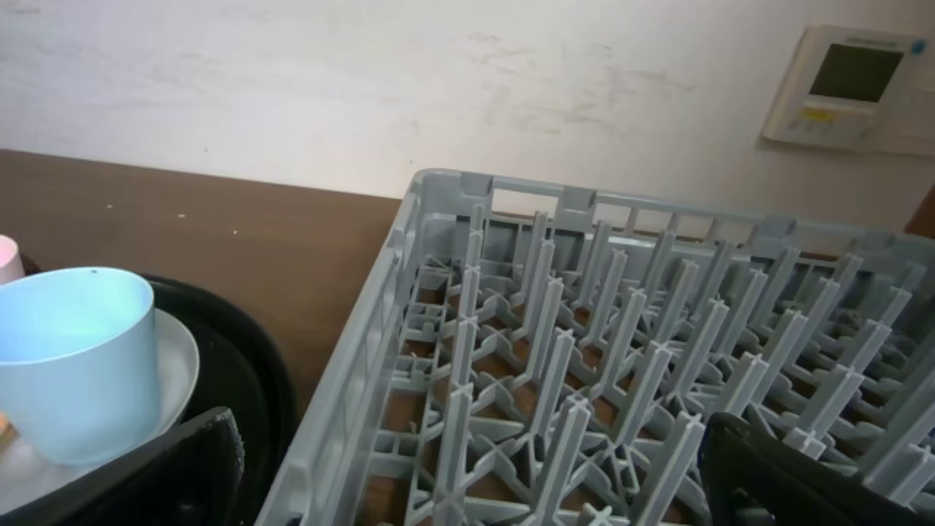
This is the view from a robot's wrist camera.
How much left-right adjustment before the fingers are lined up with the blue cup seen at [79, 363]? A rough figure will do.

left 169 millimetres

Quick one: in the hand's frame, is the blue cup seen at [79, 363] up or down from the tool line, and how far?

down 55 millimetres

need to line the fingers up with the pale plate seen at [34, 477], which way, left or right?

left

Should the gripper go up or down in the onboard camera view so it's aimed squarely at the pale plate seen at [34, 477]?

down

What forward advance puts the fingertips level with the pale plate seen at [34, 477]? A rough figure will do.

101 millimetres

